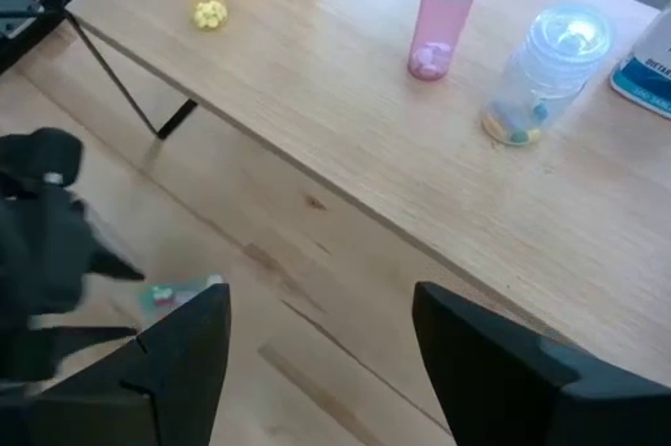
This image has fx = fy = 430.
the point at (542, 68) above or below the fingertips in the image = above
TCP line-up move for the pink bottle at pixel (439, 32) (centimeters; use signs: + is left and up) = -6, 8
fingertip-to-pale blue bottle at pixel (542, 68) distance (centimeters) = 14
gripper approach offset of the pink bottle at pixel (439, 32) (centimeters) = 13
